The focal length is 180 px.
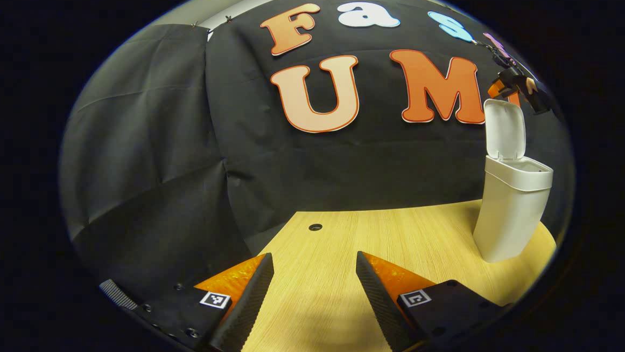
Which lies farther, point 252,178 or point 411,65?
point 252,178

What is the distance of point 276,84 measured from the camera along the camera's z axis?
1.938 ft

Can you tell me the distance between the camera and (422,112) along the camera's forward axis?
1.575 feet

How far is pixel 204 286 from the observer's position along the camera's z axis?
73mm

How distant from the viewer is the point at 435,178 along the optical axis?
565mm

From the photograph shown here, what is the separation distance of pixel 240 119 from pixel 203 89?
22.3 cm

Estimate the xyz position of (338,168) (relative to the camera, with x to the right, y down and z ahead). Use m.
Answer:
(0.103, -0.034, 0.678)

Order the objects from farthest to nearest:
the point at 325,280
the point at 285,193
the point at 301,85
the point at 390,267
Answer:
the point at 285,193
the point at 301,85
the point at 325,280
the point at 390,267

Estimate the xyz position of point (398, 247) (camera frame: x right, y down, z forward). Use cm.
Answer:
(29.0, 27.0, 48.2)

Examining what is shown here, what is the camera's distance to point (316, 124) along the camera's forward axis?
0.613 m

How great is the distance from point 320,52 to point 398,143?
1.623ft

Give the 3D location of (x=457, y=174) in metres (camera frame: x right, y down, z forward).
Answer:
(0.578, -0.013, 0.507)

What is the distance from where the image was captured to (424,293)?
0.059 meters

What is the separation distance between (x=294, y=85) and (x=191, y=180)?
538mm

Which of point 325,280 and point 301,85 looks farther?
point 301,85

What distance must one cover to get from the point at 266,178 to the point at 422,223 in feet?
2.266

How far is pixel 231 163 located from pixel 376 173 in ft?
1.876

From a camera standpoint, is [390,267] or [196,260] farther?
[196,260]

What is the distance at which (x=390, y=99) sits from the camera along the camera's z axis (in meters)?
0.507

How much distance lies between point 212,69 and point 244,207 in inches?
27.30

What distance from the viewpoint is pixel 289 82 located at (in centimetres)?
57.4

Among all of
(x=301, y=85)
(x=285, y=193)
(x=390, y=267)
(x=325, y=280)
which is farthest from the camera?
(x=285, y=193)

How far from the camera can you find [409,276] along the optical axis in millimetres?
89
